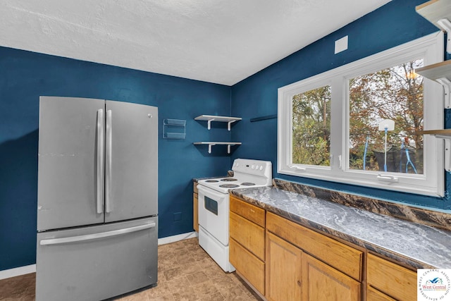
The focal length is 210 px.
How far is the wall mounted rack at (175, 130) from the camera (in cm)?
298.4
